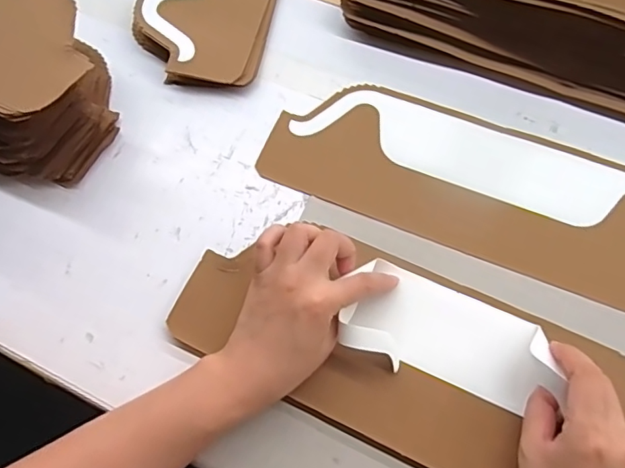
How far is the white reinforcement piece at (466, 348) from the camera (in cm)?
40.4
